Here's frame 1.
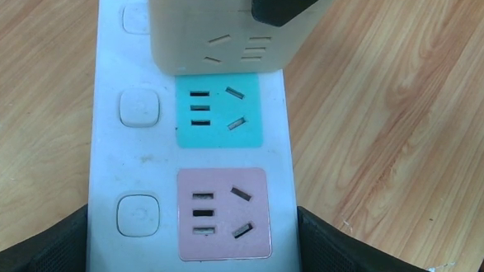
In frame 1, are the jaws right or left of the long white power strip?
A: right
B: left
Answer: A
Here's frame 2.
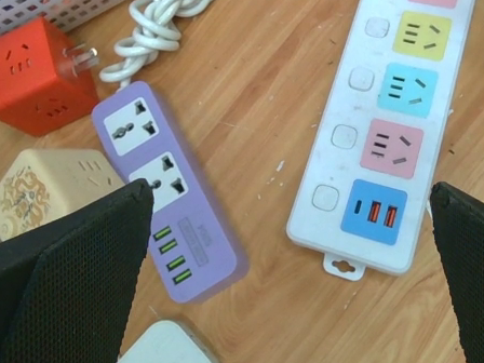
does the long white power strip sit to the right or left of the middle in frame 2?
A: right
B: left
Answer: A
